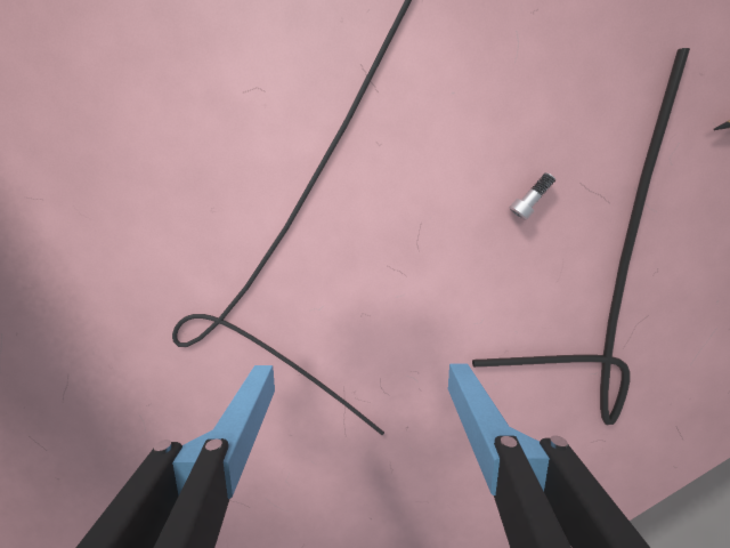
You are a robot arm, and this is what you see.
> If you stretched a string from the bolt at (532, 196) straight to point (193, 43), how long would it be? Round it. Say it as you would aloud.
twenty centimetres
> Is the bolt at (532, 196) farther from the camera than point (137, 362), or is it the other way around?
point (137, 362)
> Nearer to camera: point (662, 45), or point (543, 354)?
point (662, 45)
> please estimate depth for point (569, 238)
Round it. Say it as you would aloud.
twenty-two centimetres
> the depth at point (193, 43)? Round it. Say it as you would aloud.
eighteen centimetres
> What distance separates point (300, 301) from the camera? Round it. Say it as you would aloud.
twenty-three centimetres
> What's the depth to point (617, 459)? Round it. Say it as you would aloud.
twenty-seven centimetres
